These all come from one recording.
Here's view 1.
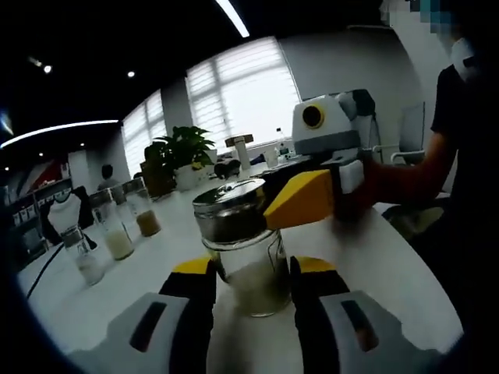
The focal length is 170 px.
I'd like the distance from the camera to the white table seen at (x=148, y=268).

approx. 0.5ft

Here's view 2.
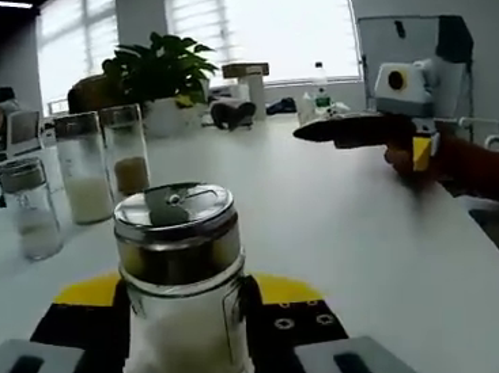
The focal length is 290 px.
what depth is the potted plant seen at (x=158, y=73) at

approx. 2.8ft

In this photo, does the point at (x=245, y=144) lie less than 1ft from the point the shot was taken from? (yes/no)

no

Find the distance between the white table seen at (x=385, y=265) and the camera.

approx. 0.6ft

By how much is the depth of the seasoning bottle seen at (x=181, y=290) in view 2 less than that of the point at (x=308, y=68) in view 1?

5.7ft

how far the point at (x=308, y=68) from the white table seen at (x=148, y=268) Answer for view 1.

approx. 8.6ft

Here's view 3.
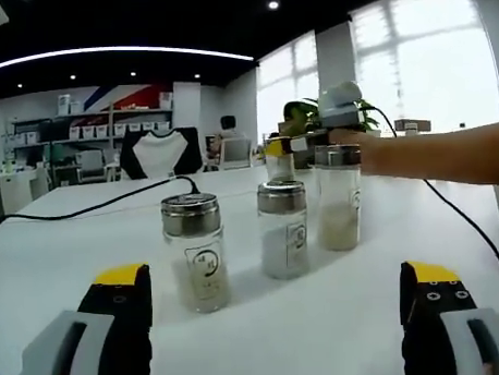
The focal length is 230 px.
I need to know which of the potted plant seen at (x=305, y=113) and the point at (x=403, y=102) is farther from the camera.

the point at (x=403, y=102)

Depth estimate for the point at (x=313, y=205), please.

approx. 1.5ft

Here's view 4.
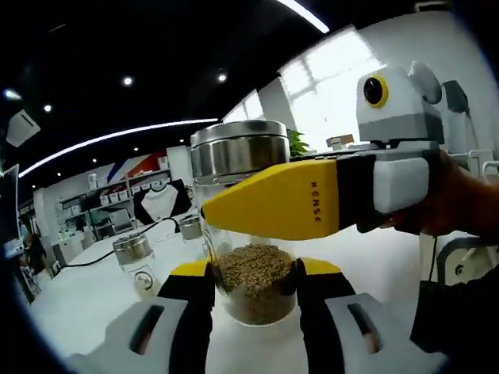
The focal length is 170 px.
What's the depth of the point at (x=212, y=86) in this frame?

approx. 9.9ft

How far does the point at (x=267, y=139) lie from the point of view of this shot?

approx. 0.2ft

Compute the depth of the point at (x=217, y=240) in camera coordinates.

approx. 0.3ft

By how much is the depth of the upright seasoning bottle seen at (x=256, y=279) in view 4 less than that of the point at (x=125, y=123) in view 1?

9.4ft

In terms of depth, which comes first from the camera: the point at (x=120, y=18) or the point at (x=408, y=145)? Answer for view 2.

the point at (x=408, y=145)

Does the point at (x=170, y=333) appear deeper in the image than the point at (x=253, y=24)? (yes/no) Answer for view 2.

no

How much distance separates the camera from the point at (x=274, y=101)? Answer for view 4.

approx. 9.2ft

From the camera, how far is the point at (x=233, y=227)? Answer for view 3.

approx. 1.2ft

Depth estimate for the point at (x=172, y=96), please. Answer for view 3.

approx. 15.4ft

